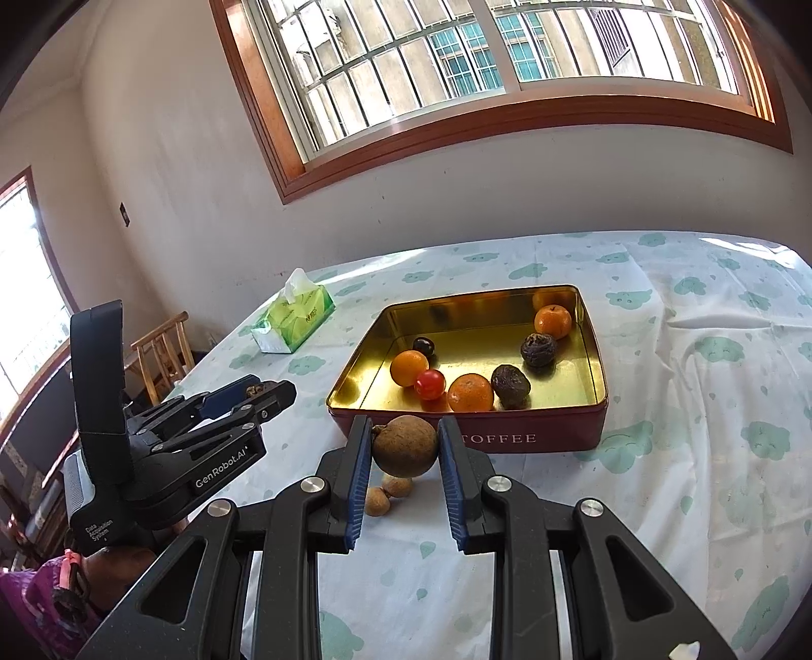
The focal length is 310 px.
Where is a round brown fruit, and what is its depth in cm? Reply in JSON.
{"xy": [404, 448], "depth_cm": 10.8}
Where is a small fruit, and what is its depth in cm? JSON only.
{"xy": [407, 365], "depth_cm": 31.7}
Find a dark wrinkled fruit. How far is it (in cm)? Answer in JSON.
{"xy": [511, 386], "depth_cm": 25.3}
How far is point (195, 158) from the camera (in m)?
0.933
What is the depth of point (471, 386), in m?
0.261
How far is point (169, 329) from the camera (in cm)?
107.0
